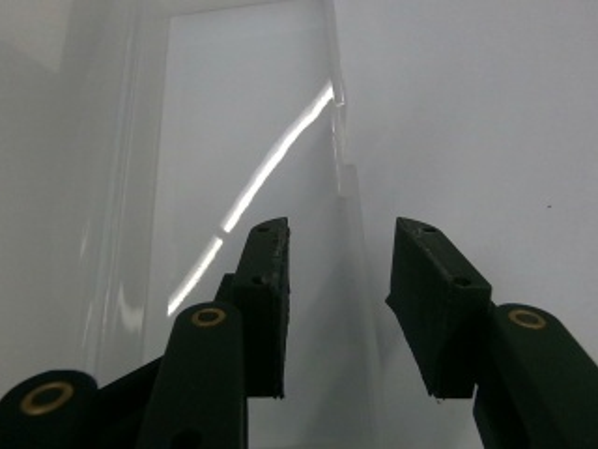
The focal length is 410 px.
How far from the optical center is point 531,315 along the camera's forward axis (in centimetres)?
6.8

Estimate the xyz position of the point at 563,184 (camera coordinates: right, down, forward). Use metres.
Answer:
(0.087, -0.013, 0.131)

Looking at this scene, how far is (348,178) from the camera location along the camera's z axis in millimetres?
142

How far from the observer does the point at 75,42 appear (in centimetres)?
18.4

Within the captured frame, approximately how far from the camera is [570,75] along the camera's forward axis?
5.71 inches

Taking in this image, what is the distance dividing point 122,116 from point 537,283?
0.534ft

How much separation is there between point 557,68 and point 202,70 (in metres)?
0.137

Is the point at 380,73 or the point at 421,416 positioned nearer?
the point at 421,416

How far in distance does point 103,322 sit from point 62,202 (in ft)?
0.172

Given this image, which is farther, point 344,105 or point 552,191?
point 344,105

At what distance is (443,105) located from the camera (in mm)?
148

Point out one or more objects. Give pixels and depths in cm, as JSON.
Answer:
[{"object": "case", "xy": [230, 141], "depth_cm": 15.4}]

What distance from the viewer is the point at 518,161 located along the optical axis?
0.447ft

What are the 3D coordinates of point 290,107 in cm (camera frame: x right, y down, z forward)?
(-0.3, -4.5, 15.6)

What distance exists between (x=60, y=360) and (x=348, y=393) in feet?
0.286

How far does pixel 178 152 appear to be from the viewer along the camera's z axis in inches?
6.13

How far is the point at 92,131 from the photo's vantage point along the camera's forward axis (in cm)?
16.5

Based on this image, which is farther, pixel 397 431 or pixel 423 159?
pixel 423 159
